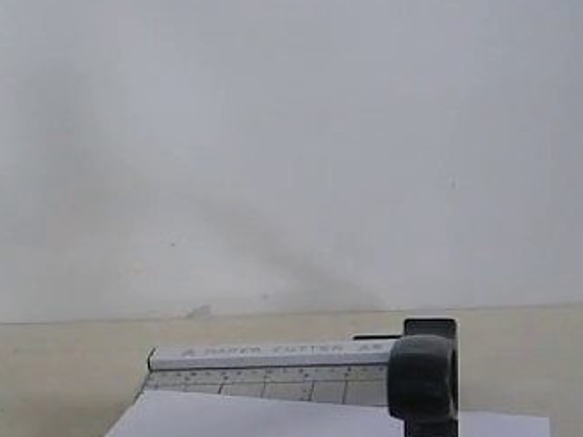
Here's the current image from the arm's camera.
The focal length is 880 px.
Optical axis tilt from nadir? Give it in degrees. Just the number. 72
